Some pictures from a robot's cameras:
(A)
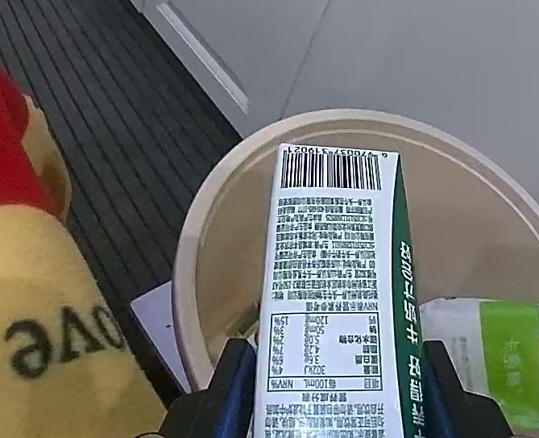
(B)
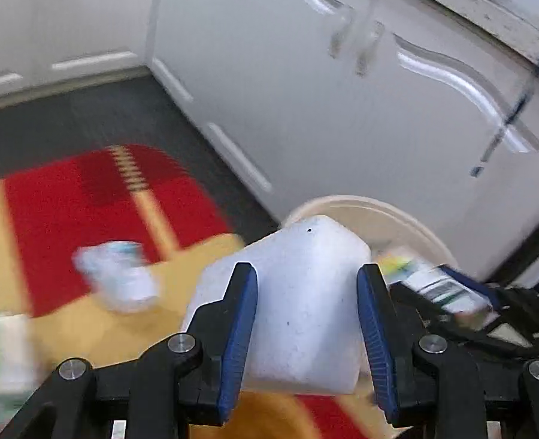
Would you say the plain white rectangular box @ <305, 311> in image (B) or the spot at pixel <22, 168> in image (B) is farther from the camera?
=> The spot at pixel <22, 168> in image (B) is further.
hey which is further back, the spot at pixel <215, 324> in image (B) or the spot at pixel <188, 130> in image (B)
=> The spot at pixel <188, 130> in image (B), I'd say.
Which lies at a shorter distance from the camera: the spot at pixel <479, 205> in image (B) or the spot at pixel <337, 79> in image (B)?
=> Going with the spot at pixel <479, 205> in image (B).
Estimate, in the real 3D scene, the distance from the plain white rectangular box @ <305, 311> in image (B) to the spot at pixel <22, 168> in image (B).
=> Roughly 113.4 cm in a straight line.
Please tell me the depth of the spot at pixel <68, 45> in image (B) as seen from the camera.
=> Approximately 106.7 cm.
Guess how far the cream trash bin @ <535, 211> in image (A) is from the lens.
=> That's 31.4 cm.
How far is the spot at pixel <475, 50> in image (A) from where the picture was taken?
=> 41.7 cm, roughly.
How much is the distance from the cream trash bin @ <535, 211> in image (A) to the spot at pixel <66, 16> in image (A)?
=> approx 101.1 cm
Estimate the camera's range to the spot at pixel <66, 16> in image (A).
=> It's 96.3 cm away.
